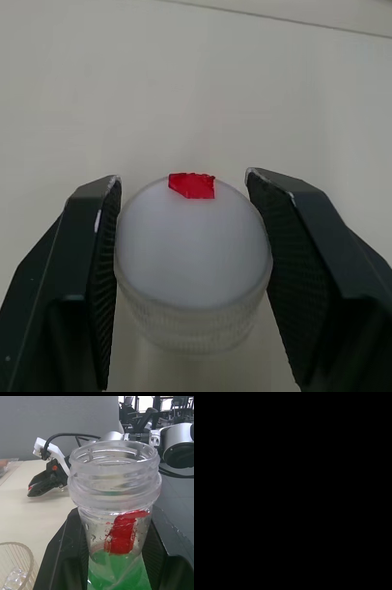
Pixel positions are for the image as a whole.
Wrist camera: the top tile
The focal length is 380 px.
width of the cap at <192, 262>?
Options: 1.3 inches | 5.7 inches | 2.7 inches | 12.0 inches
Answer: 1.3 inches
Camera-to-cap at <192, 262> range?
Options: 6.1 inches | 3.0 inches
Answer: 3.0 inches
